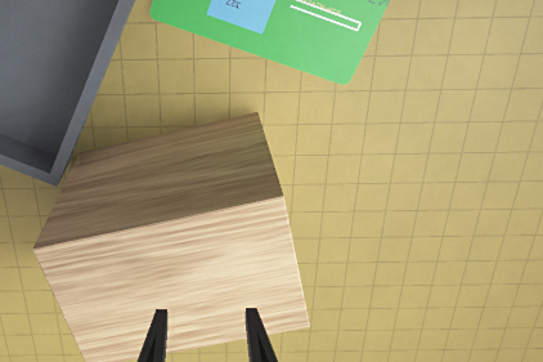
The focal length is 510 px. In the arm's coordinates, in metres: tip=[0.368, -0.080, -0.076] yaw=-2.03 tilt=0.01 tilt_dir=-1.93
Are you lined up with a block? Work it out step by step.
Block: at (173, 241)
Going straight down, the gripper lands at: (205, 273)
Offset right in the picture ~ -0.009 m
Offset up in the picture ~ 0.012 m
Picture right, in the arm's axes = (cos(yaw), sin(yaw)) = (cos(-2.03), sin(-2.03)) = (-0.443, -0.896)
Picture up, in the arm's axes = (-sin(yaw), cos(yaw)) = (0.896, -0.443)
Move = offset right * picture right + offset up * picture up = -0.009 * (-0.443, -0.896) + 0.012 * (0.896, -0.443) = (0.015, 0.003) m
Target = tip + move = (0.368, -0.080) + (0.015, 0.003) = (0.383, -0.077) m
Length of the move = sqrt(0.015**2 + 0.003**2) = 0.015 m
Lined up (within 0.02 m)? 0.015 < 0.02, so yes
